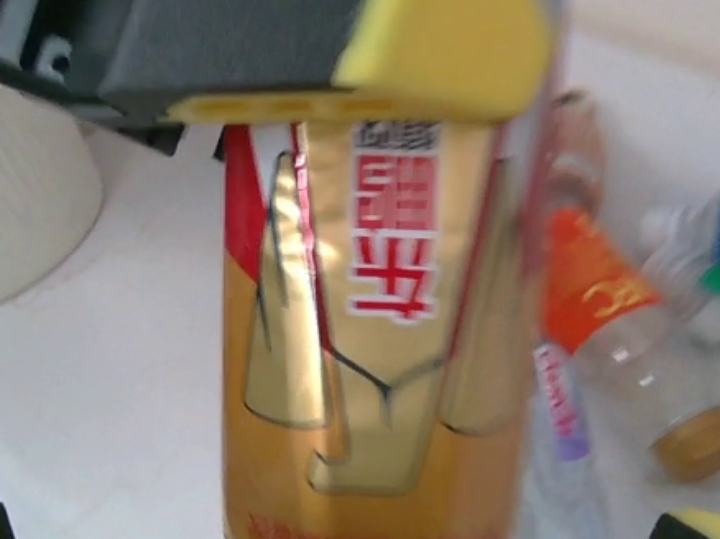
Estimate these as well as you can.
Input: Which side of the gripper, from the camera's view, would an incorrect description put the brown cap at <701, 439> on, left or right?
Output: left
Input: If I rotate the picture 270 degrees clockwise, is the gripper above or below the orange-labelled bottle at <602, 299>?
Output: below
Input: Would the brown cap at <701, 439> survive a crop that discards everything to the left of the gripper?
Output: yes
